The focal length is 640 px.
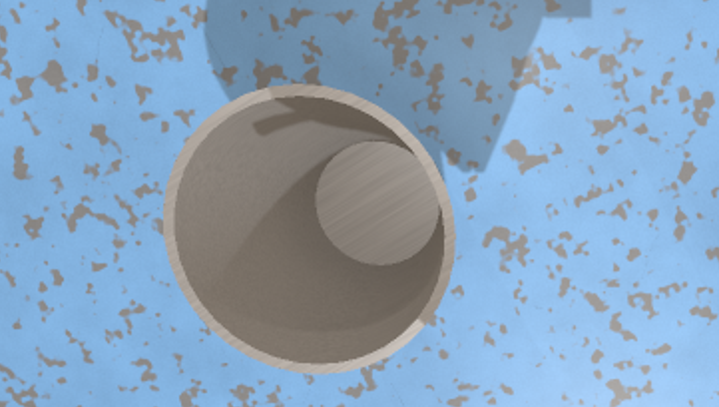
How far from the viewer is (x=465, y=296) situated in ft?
0.861

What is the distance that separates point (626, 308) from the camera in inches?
9.68

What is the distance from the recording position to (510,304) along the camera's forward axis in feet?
0.846

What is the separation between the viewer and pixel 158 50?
0.283 meters

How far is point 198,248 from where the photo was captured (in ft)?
0.656

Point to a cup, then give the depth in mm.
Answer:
[309,228], 261 mm

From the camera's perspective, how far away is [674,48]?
233 mm

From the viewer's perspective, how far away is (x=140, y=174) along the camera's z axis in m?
0.291

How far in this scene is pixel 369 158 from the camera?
263 millimetres
